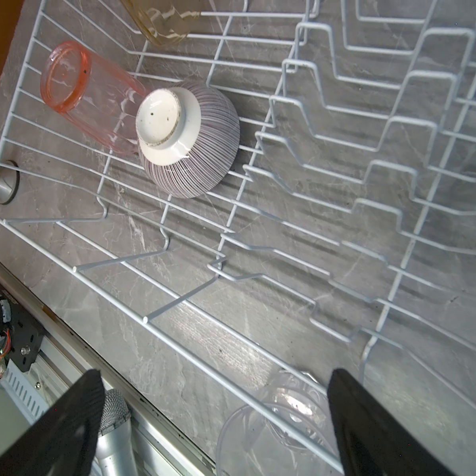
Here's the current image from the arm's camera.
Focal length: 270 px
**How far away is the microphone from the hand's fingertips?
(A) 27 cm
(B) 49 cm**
A

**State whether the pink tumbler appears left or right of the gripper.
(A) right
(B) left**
B

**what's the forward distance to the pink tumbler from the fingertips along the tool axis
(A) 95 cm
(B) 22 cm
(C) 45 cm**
B

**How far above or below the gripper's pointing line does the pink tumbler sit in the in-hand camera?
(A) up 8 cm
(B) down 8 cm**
A

